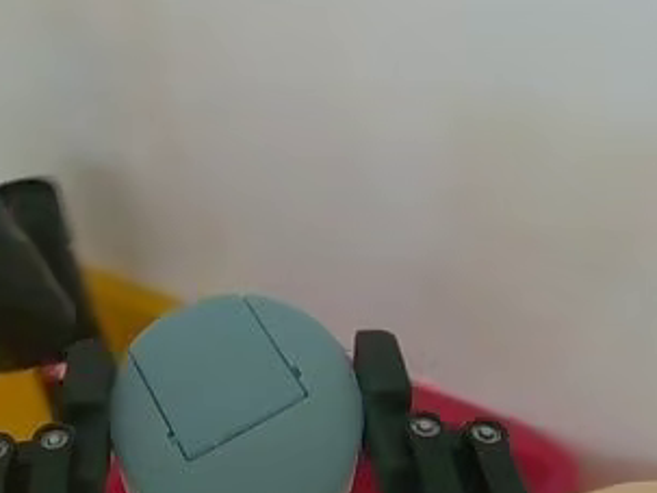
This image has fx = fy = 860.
Between the grey-lidded jar near [241, 370] and the surface at [274, 166], the one lying at greater depth is the surface at [274, 166].
Seen from the camera, the surface at [562, 394] lies at a depth of 0.369 m.
Measured from the camera, the surface at [155, 157] is 0.419 m away.
Measured from the camera, the surface at [482, 203] is 0.332 m away.
Of the two, the surface at [16, 470] and the surface at [410, 150], the farther is the surface at [410, 150].
Measured from the camera, the surface at [575, 428] is 0.376 m away.
